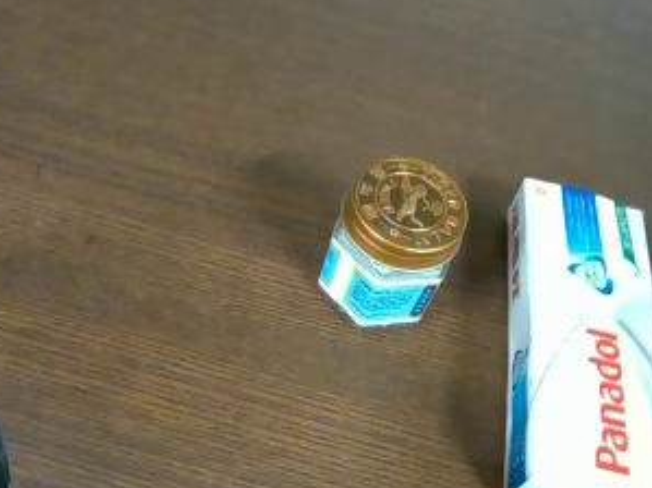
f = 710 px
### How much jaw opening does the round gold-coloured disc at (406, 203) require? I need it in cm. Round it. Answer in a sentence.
For the round gold-coloured disc at (406, 203), the width is 4 cm.

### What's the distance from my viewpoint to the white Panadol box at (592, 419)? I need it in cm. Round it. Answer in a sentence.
The white Panadol box at (592, 419) has a depth from the camera of 22 cm.

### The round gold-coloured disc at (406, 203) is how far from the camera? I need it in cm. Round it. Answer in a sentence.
The depth of the round gold-coloured disc at (406, 203) is 22 cm.

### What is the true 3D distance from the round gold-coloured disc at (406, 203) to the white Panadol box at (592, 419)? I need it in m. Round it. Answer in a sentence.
A straight line from the round gold-coloured disc at (406, 203) to the white Panadol box at (592, 419) would be 0.09 m long.

